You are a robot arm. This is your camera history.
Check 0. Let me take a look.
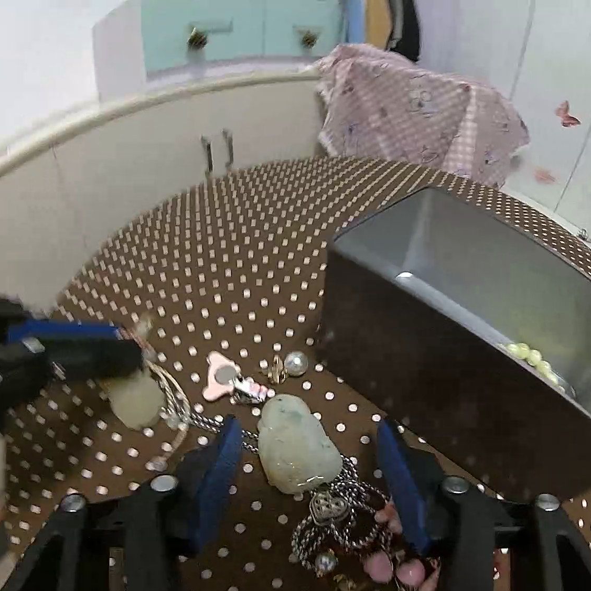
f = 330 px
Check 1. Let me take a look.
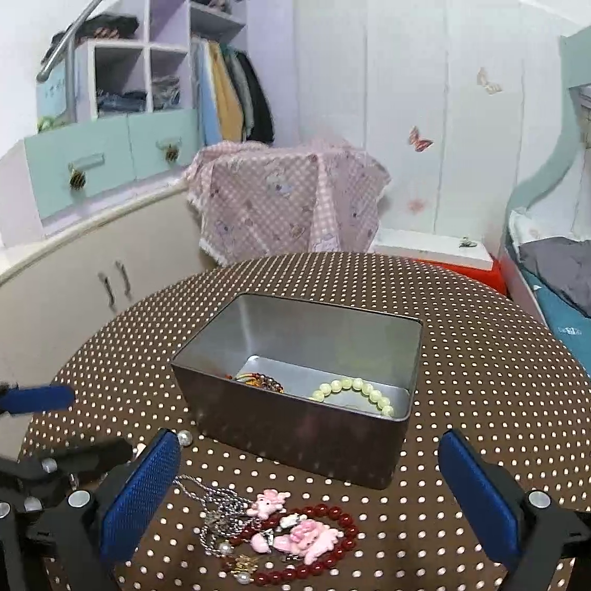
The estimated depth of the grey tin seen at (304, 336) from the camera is 25.5cm.
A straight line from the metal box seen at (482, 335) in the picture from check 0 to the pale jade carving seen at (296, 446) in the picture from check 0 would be 7.8cm long.
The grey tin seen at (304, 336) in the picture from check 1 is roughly 11.5cm across.
